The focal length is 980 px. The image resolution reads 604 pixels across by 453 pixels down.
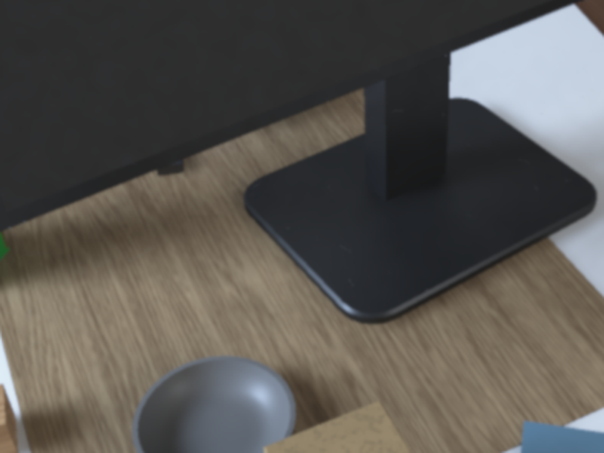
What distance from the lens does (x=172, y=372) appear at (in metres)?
0.583

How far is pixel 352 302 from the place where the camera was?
2.062ft

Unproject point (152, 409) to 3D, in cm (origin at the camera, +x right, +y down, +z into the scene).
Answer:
(-8.4, 10.3, 57.0)

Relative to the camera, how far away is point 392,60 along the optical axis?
0.612 metres

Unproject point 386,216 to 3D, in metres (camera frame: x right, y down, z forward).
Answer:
(0.060, -0.007, 0.689)

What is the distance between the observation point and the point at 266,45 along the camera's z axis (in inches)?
21.74

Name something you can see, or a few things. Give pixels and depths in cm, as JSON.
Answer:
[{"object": "bowl", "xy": [212, 421], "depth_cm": 57.4}, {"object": "monitor", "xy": [276, 12], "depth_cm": 54.4}]

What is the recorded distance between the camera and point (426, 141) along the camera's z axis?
689 millimetres

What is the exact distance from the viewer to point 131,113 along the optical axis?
53.0cm

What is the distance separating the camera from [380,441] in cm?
47.2

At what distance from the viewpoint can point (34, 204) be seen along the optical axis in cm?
53.0
